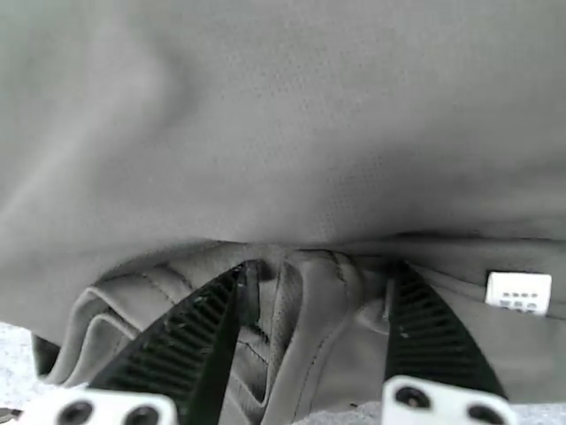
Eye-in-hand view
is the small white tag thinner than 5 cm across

Yep

